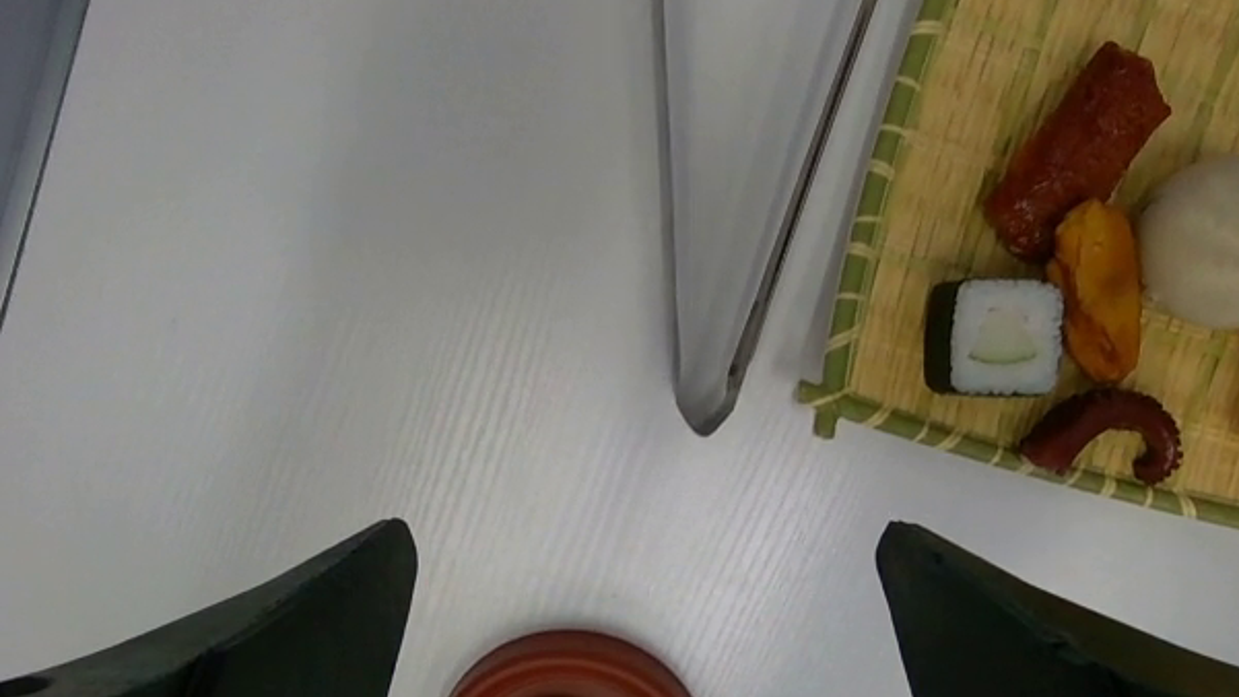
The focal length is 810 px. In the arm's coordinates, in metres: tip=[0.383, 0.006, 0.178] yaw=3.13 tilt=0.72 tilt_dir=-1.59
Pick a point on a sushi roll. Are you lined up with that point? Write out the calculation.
Sushi roll: pixel (992, 328)
Going straight down, the gripper lands at: (656, 427)
Error right in the image: about 0.117 m
Error up in the image: about 0.040 m
Image right, in the arm's axes = (cos(yaw), sin(yaw)) = (cos(3.13), sin(3.13)) = (-1.000, 0.012)
Image up, in the arm's axes = (-sin(yaw), cos(yaw)) = (-0.012, -1.000)
Move = error right * image right + error up * image up = 0.117 * (-1.000, 0.012) + 0.040 * (-0.012, -1.000) = (-0.117, -0.039) m
Goal = tip + move = (0.383, 0.006) + (-0.117, -0.039) = (0.266, -0.033) m
Length of the move = sqrt((-0.117)^2 + (-0.039)^2) = 0.123 m
Lined up (within 0.02 m)? 0.123 >= 0.02, so no
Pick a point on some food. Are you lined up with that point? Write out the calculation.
Food: pixel (1075, 159)
Going straight down, the gripper lands at: (656, 427)
Error right in the image: about 0.144 m
Error up in the image: about 0.098 m
Image right, in the arm's axes = (cos(yaw), sin(yaw)) = (cos(3.13), sin(3.13)) = (-1.000, 0.012)
Image up, in the arm's axes = (-sin(yaw), cos(yaw)) = (-0.012, -1.000)
Move = error right * image right + error up * image up = 0.144 * (-1.000, 0.012) + 0.098 * (-0.012, -1.000) = (-0.145, -0.096) m
Goal = tip + move = (0.383, 0.006) + (-0.145, -0.096) = (0.238, -0.090) m
Length of the move = sqrt((-0.145)^2 + (-0.096)^2) = 0.174 m
Lined up (within 0.02 m)? 0.174 >= 0.02, so no
